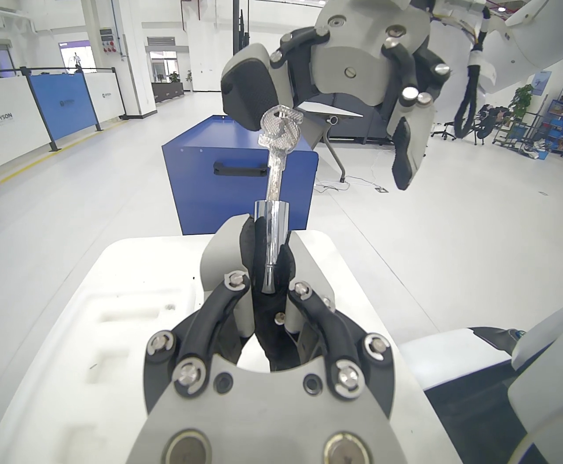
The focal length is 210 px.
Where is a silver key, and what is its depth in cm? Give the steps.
Location: (278, 123)
Edge pixels: (270, 200), (283, 105)
Span in the image = √((283 - 270)² + (200 - 105)²) = 96 px
Real span ≈ 5.3 cm
Depth = focal length · real span / span in the image = 210 · 5.3 / 96 = 11.6 cm
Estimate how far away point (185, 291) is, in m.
0.39
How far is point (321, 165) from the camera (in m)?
3.00
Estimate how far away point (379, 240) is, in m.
1.67
